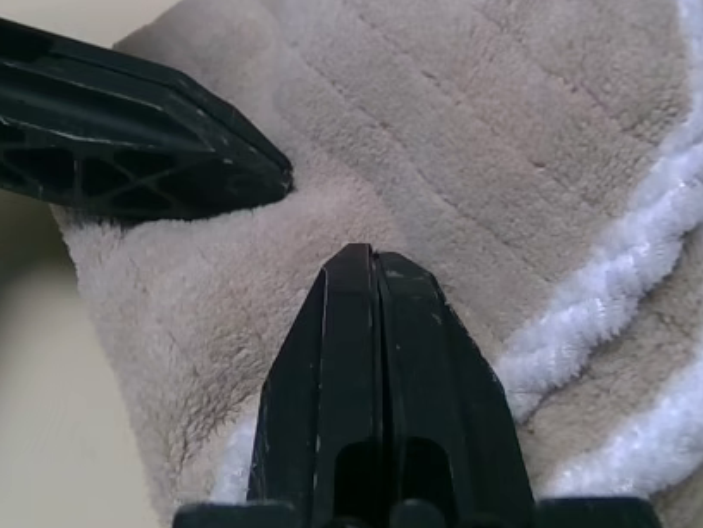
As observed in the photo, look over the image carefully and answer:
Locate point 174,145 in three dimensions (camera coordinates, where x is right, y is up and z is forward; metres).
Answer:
(-0.033, 0.022, 0.125)

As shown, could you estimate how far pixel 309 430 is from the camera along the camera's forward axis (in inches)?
3.14

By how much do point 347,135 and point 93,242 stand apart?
0.057m

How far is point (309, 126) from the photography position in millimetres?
142

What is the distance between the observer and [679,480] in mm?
108

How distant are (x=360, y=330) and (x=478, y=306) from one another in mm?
35

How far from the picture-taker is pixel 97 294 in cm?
13.4

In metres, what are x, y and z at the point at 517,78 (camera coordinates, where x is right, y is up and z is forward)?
(0.032, 0.035, 0.131)

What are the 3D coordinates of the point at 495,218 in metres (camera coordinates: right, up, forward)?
(0.027, 0.009, 0.129)

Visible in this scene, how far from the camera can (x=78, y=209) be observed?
0.130m

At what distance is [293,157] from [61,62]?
4.9cm

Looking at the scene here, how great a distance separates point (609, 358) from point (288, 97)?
0.080 metres

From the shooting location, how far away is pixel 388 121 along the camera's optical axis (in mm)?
138

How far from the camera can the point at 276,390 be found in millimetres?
86

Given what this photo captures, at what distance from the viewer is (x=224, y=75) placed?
0.493ft

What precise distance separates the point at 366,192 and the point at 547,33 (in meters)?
0.046

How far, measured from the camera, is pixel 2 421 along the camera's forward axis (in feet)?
0.469

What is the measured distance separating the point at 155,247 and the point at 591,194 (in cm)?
8.1
